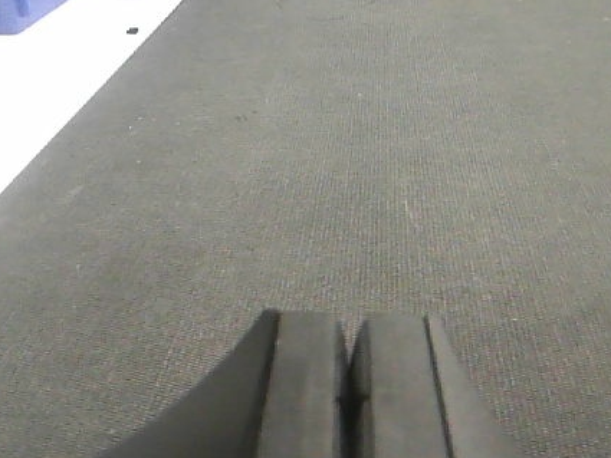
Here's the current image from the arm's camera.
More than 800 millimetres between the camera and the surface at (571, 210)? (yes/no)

No.

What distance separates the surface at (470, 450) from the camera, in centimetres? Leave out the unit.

8

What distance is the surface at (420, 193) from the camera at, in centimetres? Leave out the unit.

40

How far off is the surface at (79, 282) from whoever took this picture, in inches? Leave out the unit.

14

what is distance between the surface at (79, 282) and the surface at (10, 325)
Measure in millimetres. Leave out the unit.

36

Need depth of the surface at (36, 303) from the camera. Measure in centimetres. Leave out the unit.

33

